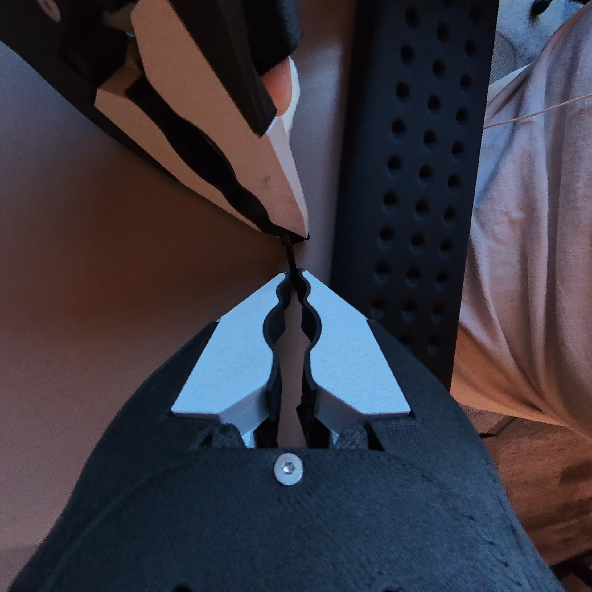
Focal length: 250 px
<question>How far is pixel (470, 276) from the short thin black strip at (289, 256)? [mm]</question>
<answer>145 mm</answer>
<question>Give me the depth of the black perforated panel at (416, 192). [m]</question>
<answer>0.156 m</answer>
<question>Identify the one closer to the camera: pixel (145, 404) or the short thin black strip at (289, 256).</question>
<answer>Pixel (145, 404)</answer>
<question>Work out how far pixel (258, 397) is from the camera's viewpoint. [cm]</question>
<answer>6.9 cm</answer>
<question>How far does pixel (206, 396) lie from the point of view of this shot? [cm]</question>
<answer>6.8 cm</answer>
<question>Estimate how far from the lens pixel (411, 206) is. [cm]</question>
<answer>15.5 cm</answer>
